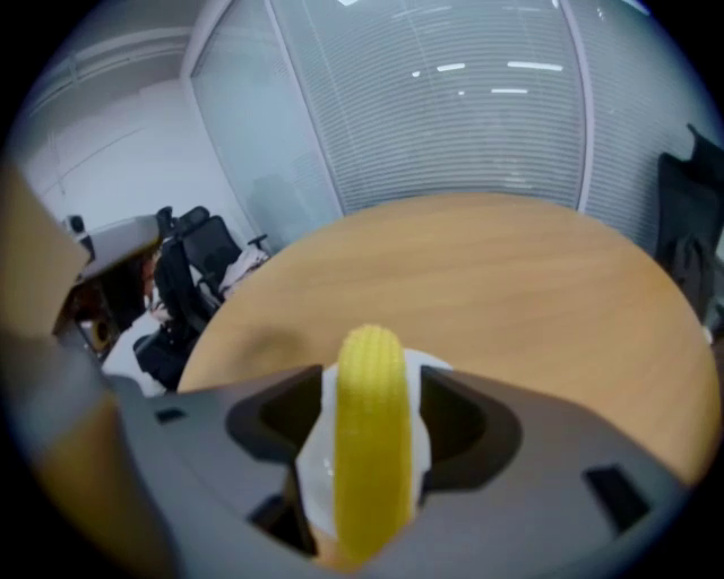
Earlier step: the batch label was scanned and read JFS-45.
1. Distance of the small white plate near 416,360 from the lens? (in centimetres)
12.9 cm
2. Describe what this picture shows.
A gripper holds a yellow corn cob above a white dish on a round wooden table, with office chairs and glass partitions with blinds in the background.
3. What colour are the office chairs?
The office chairs are black.
4. Could you estimate how far the spot at pixel 221,215 is from the camera? (in centimetres)
125.9 cm
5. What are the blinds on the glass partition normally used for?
They are used to block light and give privacy.
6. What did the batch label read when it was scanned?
The batch label read JFS-45.
